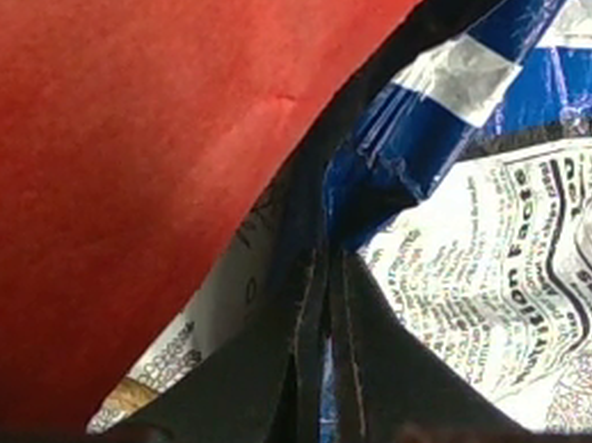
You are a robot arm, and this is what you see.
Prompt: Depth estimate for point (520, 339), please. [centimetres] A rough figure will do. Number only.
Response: 21

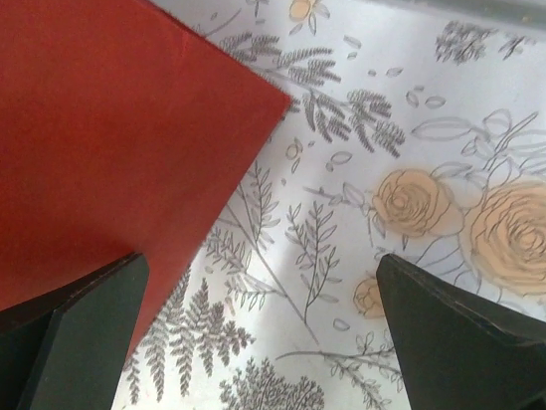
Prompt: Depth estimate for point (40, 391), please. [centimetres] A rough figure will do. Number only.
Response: 8

